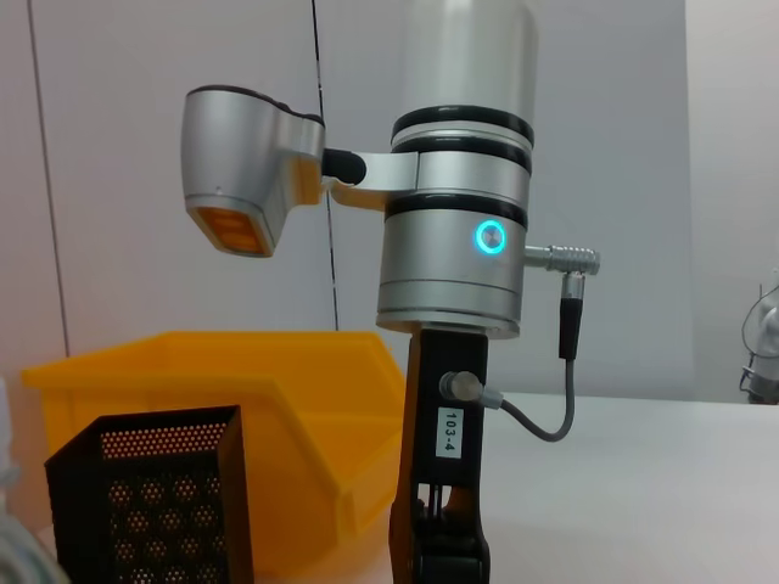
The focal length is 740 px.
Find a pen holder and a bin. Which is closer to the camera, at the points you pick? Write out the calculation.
Pen holder: at (147, 500), depth ≈ 31.2 cm
Bin: at (281, 415), depth ≈ 39.4 cm
Depths: 31.2 < 39.4
Closer to the camera: pen holder
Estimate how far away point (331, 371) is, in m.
0.521
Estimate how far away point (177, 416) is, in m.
0.378
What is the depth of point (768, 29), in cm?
211.7
